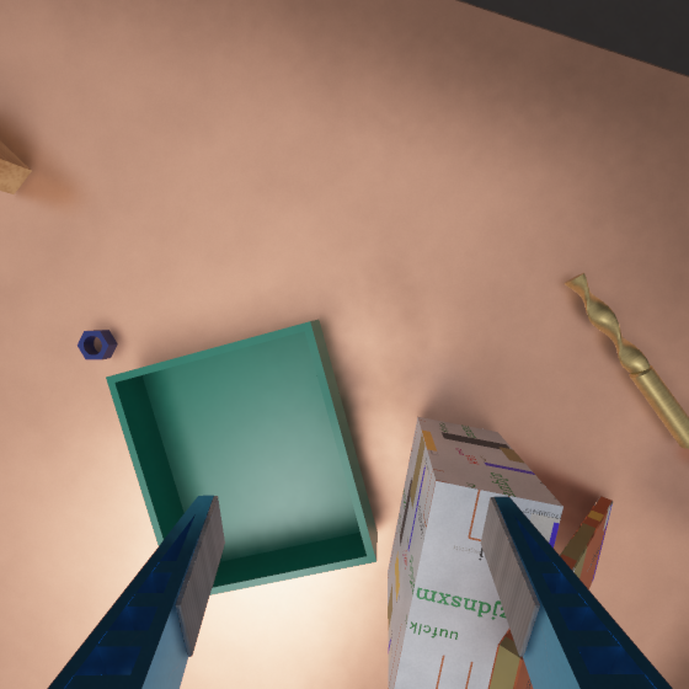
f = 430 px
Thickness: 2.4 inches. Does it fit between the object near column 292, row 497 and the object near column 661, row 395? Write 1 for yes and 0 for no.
1

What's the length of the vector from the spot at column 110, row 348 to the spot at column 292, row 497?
About 5.1 inches.

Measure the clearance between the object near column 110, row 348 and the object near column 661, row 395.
About 9.5 inches.

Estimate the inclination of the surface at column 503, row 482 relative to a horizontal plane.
About 90°.

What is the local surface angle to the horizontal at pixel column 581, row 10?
About 90°.

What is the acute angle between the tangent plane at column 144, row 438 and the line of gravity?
About 0°.

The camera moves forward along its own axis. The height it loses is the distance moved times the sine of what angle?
About 82°.

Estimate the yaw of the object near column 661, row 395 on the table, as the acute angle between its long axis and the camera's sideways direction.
About 54°.

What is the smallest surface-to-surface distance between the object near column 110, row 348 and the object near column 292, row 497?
About 0.6 inches.

